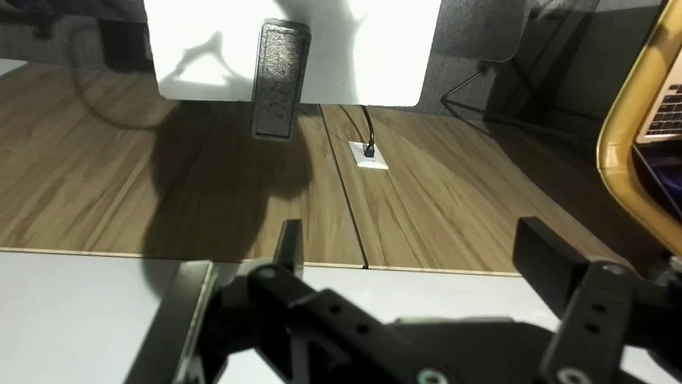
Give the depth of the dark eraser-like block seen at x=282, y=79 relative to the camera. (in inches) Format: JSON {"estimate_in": 16.5}
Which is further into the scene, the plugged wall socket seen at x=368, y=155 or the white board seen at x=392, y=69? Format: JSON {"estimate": "plugged wall socket"}
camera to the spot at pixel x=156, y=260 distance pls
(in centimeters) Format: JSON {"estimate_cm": 61.2}
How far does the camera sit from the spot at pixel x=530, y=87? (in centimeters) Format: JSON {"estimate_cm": 134.4}
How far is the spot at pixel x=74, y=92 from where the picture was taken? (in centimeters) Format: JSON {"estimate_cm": 111.2}
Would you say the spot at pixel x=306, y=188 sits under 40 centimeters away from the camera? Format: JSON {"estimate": false}
